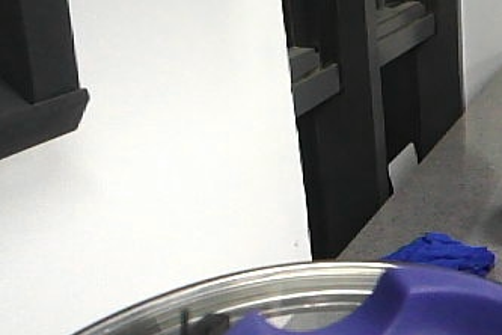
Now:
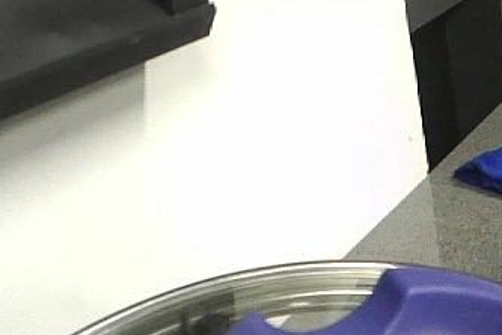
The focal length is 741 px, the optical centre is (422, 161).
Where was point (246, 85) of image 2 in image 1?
[115, 188]
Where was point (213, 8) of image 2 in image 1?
[86, 95]
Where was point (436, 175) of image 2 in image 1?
hidden
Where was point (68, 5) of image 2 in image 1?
out of view
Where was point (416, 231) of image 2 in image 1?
out of view
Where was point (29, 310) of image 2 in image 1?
out of view
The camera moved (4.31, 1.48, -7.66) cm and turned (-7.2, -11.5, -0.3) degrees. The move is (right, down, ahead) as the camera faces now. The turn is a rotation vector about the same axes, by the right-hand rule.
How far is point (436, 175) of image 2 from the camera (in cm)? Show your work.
In image 1: hidden, so can't triangulate
Depth by eye ≈ 97.0 cm
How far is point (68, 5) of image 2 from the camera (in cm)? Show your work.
In image 1: out of view, so can't triangulate
Depth by eye ≈ 43.9 cm
